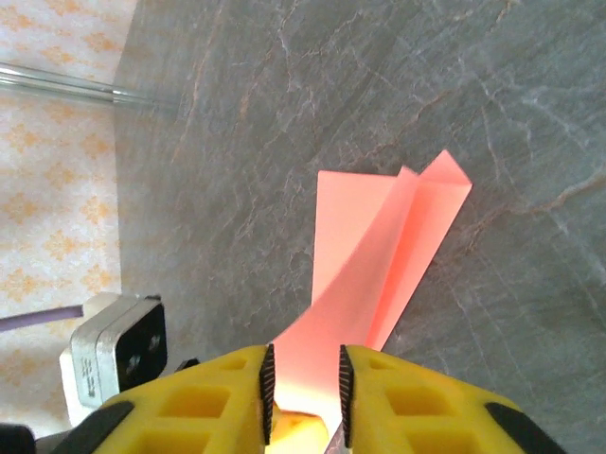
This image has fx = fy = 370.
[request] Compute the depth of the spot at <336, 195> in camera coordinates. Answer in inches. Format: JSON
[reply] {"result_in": 7.5}
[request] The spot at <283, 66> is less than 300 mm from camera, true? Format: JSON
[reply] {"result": true}
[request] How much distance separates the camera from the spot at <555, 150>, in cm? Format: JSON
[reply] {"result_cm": 11.0}
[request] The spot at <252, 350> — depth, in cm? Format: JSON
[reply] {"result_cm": 8.5}
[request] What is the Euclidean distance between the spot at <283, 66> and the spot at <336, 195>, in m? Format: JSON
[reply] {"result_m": 0.099}
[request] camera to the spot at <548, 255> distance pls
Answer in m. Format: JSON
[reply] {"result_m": 0.112}
